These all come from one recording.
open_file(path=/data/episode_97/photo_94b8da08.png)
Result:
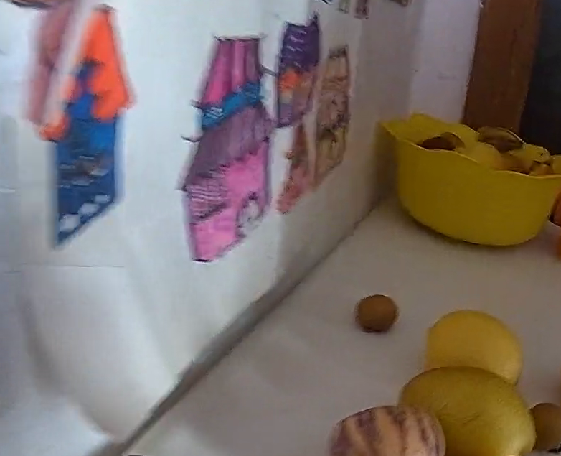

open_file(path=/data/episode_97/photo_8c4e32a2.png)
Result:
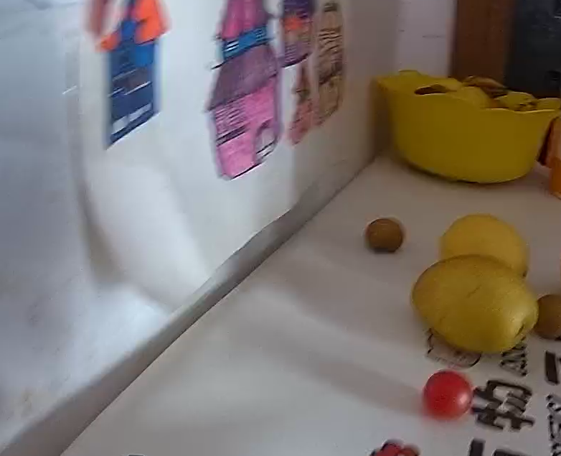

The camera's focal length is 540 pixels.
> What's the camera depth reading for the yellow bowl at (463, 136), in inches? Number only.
20.1
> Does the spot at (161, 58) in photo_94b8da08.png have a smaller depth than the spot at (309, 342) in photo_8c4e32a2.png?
yep
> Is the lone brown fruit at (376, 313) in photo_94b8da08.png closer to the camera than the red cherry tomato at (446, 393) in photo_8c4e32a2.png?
nope
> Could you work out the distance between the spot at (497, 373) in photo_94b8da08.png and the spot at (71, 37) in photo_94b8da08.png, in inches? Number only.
9.5
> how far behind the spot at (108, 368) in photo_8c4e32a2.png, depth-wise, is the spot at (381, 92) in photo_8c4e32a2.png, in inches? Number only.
15.2
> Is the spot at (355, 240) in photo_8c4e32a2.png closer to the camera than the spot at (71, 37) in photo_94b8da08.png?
nope
